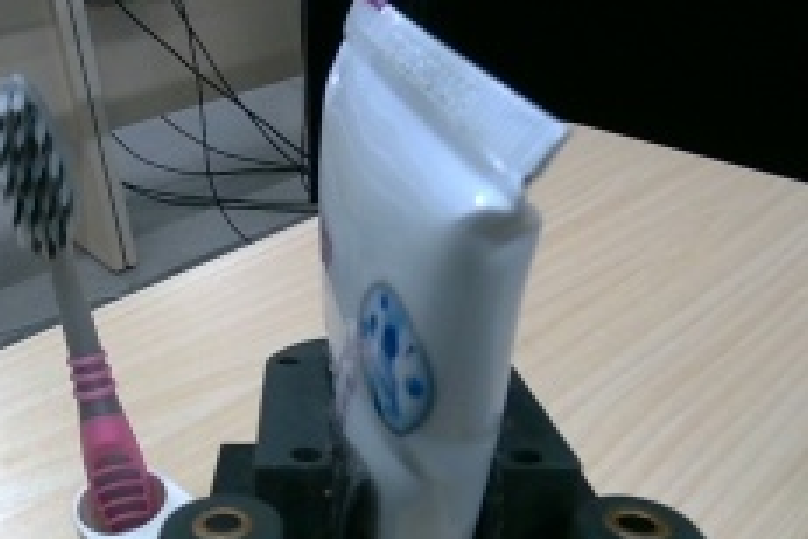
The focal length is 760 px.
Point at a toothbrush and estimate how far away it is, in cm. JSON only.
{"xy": [29, 148], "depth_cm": 12.8}
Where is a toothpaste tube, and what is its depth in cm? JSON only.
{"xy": [466, 232], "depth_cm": 6.2}
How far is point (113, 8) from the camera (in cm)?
147.1
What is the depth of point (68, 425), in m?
0.341
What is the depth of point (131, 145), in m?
2.254
